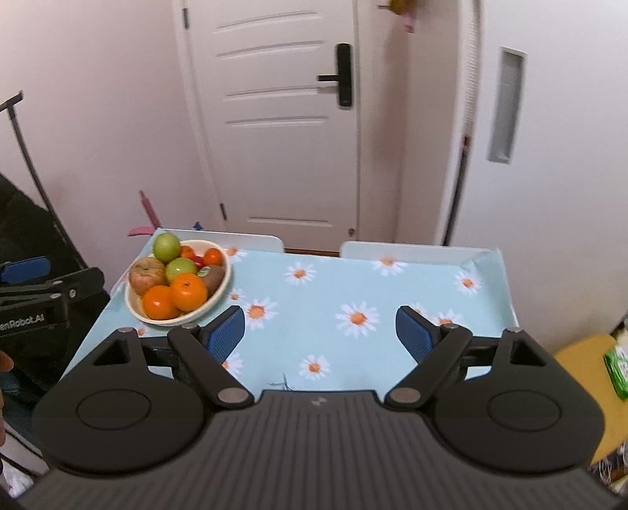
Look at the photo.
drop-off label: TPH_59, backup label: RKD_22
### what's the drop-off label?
TPH_59

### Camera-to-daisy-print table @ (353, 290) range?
458 millimetres

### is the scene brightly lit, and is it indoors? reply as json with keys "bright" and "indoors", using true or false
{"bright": true, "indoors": true}

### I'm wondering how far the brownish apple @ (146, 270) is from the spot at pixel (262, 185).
1108 millimetres

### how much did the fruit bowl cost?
i can't tell what the bowl cost from a photo.

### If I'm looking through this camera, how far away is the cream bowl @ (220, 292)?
424 millimetres

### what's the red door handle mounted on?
the handle's black, on a white door

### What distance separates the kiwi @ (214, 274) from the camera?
445 millimetres

